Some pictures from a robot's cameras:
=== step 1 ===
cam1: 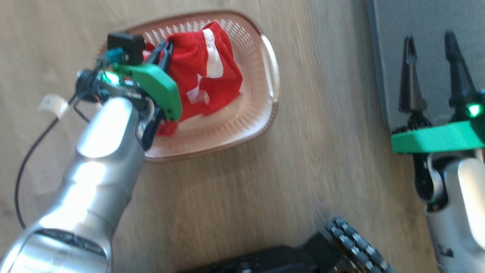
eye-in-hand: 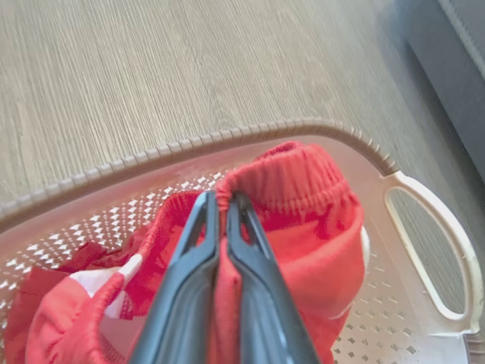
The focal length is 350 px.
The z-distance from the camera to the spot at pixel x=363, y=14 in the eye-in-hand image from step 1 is 50.8 cm.
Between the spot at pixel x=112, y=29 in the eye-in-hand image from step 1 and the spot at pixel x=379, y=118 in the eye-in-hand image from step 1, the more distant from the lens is the spot at pixel x=379, y=118 in the eye-in-hand image from step 1.
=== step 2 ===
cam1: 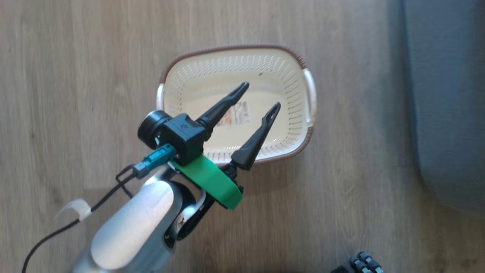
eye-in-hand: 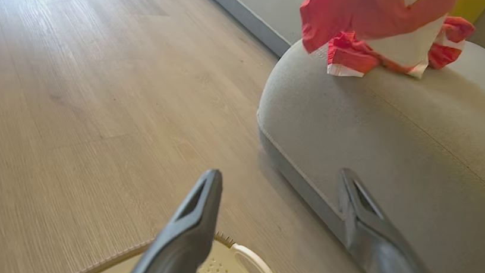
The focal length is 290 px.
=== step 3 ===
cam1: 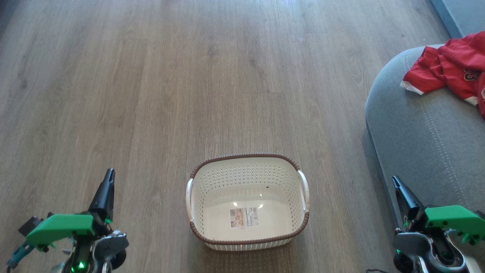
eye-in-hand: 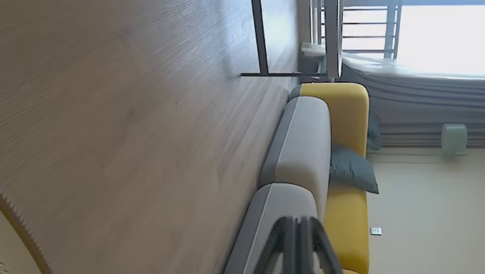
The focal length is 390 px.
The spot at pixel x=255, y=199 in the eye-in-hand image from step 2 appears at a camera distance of 66.0 cm.
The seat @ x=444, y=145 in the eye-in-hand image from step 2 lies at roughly 38.3 cm from the camera.
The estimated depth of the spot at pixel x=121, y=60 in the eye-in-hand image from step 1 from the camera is 36.0 cm.
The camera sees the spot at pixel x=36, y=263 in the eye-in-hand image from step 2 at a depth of 47.7 cm.
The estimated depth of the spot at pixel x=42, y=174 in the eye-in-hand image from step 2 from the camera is 58.9 cm.
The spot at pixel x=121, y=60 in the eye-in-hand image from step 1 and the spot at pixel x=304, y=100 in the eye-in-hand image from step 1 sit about 22.2 cm from each other.
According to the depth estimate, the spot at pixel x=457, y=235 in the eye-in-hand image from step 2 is 37.4 cm from the camera.
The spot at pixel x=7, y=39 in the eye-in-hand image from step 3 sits 64.6 cm from the camera.
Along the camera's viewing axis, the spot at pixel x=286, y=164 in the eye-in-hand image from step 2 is 63.1 cm out.
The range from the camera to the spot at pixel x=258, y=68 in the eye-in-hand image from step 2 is 109.9 cm.
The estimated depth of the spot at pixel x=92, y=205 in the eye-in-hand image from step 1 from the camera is 18.7 cm.
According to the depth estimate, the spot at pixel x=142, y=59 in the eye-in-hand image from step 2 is 93.7 cm from the camera.
